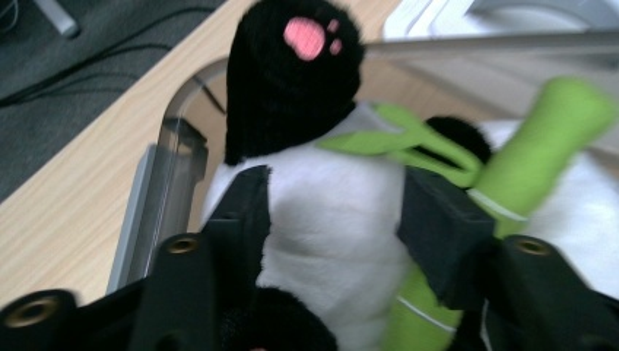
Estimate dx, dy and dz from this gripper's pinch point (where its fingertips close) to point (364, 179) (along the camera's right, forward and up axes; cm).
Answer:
(1.0, 0.1, 0.6)

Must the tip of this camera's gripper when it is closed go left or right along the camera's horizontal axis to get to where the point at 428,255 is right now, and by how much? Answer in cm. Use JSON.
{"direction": "right", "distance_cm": 2.2}

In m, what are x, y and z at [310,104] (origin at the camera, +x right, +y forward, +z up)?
(0.000, 0.127, 0.028)

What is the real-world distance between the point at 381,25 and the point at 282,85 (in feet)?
0.758

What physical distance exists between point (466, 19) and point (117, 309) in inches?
13.43

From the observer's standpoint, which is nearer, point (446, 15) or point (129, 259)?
point (129, 259)

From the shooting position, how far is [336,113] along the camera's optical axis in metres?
0.133

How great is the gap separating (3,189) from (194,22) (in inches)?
35.39

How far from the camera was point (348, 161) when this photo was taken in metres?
0.130

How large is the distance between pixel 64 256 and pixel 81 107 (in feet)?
3.772

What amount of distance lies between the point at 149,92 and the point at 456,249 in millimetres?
330

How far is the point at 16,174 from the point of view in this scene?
43.14 inches

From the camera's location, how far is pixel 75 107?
1.169 metres

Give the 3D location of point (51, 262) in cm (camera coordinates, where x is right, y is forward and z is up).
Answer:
(-21.9, 26.6, -7.3)

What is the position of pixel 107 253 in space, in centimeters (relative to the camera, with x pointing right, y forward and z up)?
(-16.8, 26.2, -6.5)

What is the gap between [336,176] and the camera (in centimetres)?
12.1

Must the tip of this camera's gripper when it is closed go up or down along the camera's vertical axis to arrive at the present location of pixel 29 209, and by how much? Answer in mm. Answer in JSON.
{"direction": "down", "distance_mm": 24}

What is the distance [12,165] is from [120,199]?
3.982 feet

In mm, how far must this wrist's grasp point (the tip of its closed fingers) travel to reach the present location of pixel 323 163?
16

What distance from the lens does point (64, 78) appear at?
4.029ft

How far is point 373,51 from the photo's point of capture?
141mm

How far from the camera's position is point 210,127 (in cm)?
16.0

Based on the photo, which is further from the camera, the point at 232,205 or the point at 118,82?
the point at 118,82

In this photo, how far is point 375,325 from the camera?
0.347ft

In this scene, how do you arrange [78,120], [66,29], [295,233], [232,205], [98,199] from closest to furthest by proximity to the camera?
[232,205] → [295,233] → [98,199] → [78,120] → [66,29]

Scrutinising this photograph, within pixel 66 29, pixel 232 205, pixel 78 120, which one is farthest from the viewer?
pixel 66 29

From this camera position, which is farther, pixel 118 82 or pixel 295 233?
pixel 118 82
